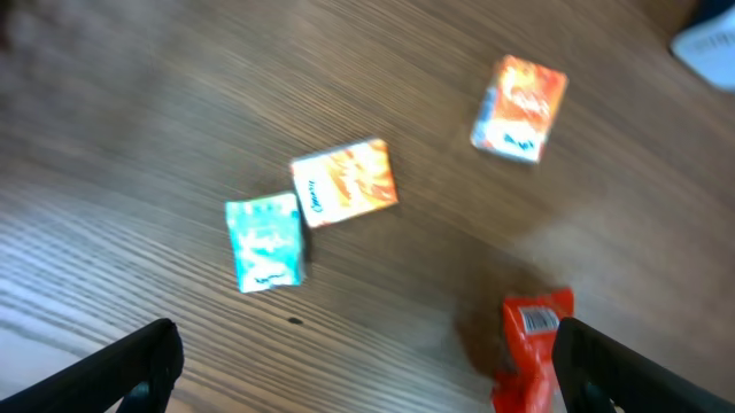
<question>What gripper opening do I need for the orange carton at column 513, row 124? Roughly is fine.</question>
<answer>0.06m.</answer>
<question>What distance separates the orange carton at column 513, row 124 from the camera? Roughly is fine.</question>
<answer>0.30m.</answer>
